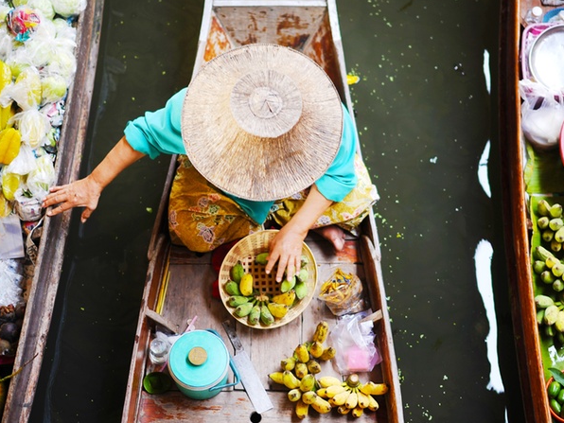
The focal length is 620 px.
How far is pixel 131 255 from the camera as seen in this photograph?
3.67m

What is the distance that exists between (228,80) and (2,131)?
177 cm

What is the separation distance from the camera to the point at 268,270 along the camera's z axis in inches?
108

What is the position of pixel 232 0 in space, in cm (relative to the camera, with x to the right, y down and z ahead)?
(-28, -117, 343)

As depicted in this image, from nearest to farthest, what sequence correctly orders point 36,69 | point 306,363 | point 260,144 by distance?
point 260,144, point 306,363, point 36,69

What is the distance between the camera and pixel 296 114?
1986mm

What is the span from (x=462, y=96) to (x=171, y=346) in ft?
7.98

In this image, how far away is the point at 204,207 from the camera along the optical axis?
294 centimetres

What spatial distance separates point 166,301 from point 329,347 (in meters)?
0.83

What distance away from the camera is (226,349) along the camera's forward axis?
2725 mm

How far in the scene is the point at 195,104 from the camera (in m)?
2.04

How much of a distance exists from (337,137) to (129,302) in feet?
6.51

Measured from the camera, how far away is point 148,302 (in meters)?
2.86

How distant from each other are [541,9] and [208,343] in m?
2.65

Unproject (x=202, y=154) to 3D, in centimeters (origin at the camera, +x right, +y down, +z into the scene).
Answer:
(-26, -19, 203)

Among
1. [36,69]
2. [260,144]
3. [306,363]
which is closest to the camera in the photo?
[260,144]

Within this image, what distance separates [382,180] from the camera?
12.6 ft

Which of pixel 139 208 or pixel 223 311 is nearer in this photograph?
pixel 223 311

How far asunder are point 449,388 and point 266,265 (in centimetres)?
133

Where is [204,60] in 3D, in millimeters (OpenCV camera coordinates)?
(-421, -825, 3366)

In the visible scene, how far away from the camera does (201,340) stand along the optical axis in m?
2.71

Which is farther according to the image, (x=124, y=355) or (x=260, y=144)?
(x=124, y=355)
